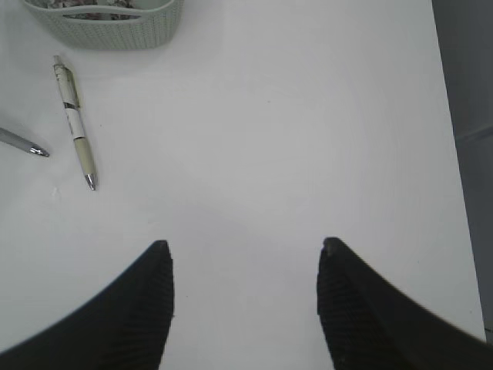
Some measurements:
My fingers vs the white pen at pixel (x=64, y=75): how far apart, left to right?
The arm's lateral step to align the jaws with the white pen at pixel (x=64, y=75) is 18.3 cm to the left.

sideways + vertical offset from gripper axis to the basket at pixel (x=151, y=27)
Aligning the claw with the basket at pixel (x=151, y=27) in the gripper's frame takes 8.4 cm to the left and 4.7 cm up.

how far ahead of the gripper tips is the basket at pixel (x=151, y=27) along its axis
To be level with the basket at pixel (x=151, y=27), the gripper must still advance 29.3 cm.

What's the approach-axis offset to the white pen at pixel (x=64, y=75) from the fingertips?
The approach depth from the fingertips to the white pen at pixel (x=64, y=75) is about 31.0 cm.

